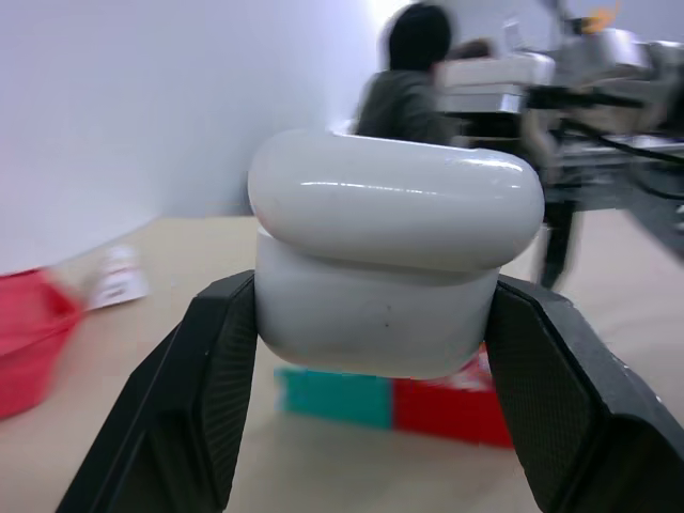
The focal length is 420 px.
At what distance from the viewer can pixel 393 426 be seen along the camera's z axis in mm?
254

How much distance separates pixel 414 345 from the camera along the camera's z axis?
85 mm

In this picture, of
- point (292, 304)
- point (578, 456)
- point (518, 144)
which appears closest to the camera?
point (578, 456)

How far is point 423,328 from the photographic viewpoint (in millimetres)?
84

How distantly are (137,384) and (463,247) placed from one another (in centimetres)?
5.7

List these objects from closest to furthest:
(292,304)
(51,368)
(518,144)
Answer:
(292,304) → (518,144) → (51,368)

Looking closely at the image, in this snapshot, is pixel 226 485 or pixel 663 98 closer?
pixel 226 485

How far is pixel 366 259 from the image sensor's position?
77mm

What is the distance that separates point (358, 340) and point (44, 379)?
346 mm

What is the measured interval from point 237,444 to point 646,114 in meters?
0.296

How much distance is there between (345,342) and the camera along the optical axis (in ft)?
0.281

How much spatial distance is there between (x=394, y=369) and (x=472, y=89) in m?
0.185

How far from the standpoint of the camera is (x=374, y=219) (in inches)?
2.87

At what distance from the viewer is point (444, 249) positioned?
7.4 cm

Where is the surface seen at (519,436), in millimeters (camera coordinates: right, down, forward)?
(32, 32, 75)

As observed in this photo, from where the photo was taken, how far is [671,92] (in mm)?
247

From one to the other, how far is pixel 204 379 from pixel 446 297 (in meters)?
0.046

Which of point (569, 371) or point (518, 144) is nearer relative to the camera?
point (569, 371)

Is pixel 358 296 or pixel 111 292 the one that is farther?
pixel 111 292

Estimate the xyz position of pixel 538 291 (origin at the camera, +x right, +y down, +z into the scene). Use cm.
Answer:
(3.8, 0.6, 8.2)

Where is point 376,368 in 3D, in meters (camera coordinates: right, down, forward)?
(0.007, 0.023, 0.088)

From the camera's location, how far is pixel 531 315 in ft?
0.243
